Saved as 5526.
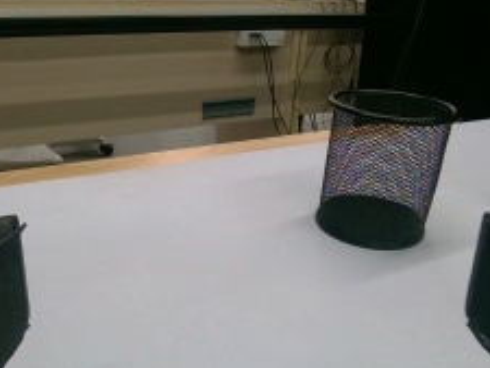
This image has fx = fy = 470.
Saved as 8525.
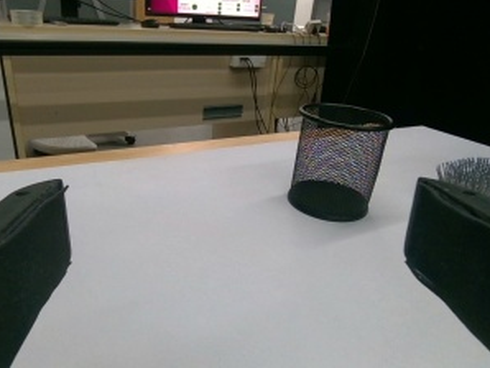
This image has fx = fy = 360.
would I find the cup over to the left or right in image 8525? Right.
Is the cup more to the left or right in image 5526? Right.
